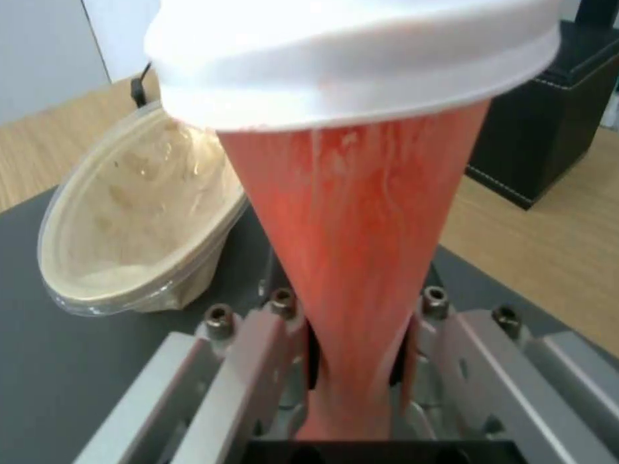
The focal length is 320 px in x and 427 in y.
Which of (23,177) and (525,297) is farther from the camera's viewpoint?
(23,177)

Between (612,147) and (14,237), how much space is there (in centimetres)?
64.2

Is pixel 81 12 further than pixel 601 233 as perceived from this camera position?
Yes

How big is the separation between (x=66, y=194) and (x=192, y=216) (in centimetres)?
9.3

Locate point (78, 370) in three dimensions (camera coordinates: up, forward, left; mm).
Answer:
(-73, 225, 162)

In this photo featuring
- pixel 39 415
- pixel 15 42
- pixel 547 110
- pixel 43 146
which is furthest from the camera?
pixel 15 42

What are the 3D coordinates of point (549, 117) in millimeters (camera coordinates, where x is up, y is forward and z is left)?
(72, 265, -201)

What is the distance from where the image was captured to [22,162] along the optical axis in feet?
1.407

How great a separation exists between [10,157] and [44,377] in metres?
0.351

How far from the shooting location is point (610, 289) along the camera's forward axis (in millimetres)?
235

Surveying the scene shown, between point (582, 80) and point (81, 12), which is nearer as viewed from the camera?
point (582, 80)

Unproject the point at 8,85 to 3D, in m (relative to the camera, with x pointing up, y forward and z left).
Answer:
(0.276, 0.808, 0.760)

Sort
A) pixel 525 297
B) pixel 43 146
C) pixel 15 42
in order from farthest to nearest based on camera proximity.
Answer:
1. pixel 15 42
2. pixel 43 146
3. pixel 525 297

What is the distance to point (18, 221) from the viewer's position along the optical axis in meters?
0.339

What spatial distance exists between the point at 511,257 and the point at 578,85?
11.7cm

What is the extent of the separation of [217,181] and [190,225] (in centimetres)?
4.8

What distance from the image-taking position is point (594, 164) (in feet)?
1.102

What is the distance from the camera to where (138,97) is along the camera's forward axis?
492 millimetres

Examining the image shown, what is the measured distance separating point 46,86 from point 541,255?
1.119m

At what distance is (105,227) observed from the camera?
245 millimetres

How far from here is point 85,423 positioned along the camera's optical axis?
20.1cm

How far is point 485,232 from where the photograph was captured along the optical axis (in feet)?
0.937

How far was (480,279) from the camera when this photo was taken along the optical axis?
0.820 feet
